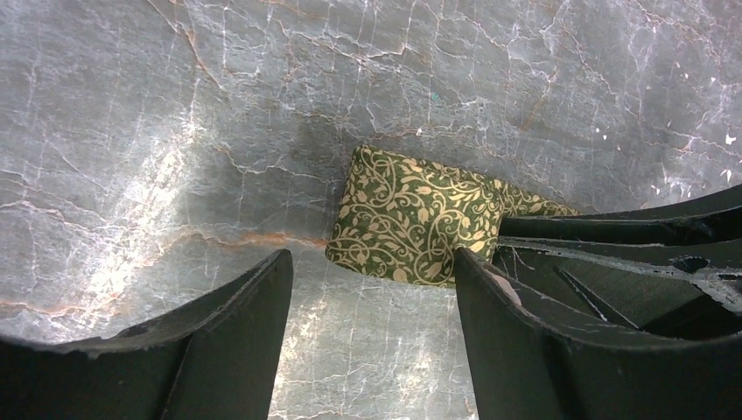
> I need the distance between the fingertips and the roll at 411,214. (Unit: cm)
2
